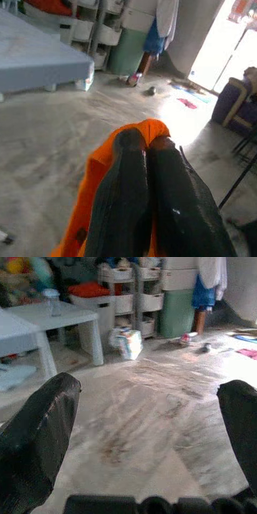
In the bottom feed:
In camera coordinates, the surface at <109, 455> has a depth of 1059 mm.
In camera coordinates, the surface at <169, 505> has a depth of 54 mm.
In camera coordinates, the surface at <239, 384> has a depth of 94 mm.
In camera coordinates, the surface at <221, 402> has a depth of 105 mm.
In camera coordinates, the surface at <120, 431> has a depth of 1190 mm.
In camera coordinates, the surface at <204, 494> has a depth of 885 mm.
